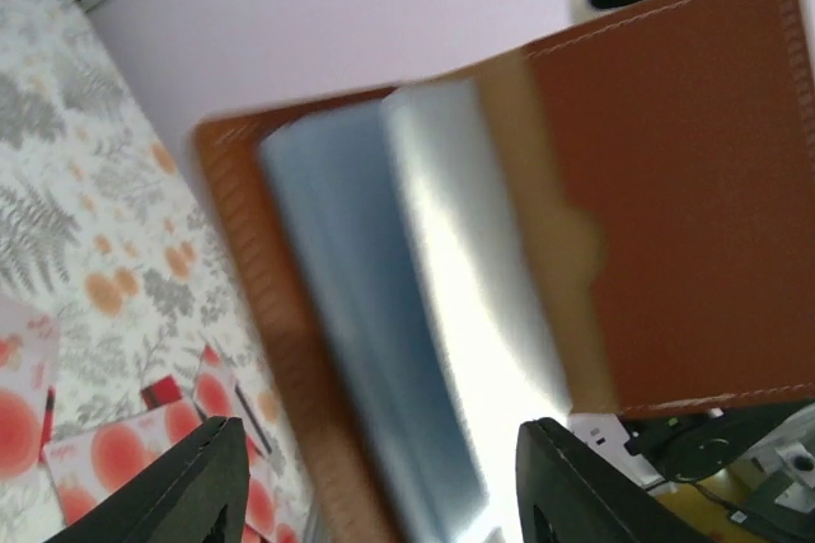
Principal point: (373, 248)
Query: Where in 3D space is the wallet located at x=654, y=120, relative to the camera? Use the camera axes x right, y down, z forward and give the answer in cm.
Result: (6.3, -2.9, 12.3)
